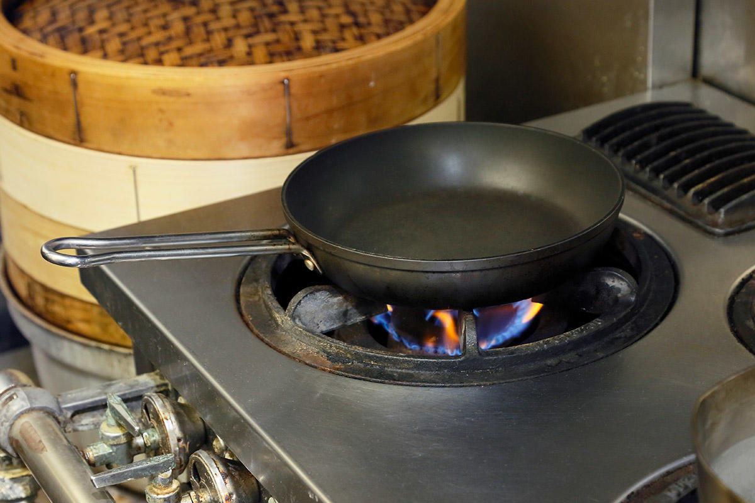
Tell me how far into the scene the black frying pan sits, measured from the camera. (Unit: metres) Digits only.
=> 1.165
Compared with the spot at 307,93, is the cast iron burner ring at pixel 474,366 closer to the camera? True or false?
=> True.
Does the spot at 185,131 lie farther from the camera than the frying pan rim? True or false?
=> True.
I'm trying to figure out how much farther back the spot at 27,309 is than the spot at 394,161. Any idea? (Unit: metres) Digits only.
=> 0.370
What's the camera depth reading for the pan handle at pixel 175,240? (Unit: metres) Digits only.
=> 1.042
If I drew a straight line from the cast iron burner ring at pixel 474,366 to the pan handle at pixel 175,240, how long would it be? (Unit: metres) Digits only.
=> 0.241
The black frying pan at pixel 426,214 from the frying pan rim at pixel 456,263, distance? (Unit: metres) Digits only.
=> 0.192
